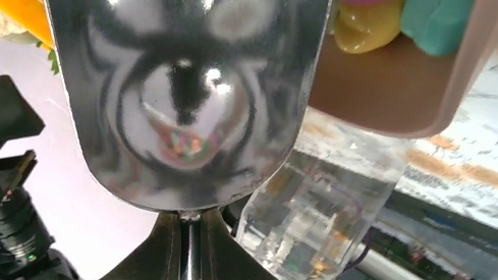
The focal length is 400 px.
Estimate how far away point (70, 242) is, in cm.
86.3
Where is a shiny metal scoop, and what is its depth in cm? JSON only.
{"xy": [187, 15], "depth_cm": 8.1}
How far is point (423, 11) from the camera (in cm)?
10.8
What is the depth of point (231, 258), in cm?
9.2
